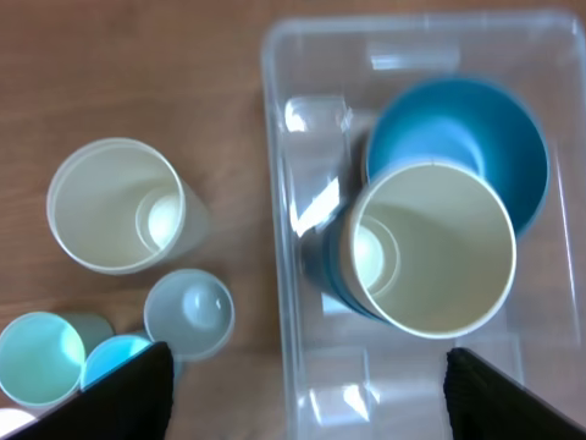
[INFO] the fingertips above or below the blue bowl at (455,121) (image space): below
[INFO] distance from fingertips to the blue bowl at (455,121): 0.37 metres
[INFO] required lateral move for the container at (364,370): right
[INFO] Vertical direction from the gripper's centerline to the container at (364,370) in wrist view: down
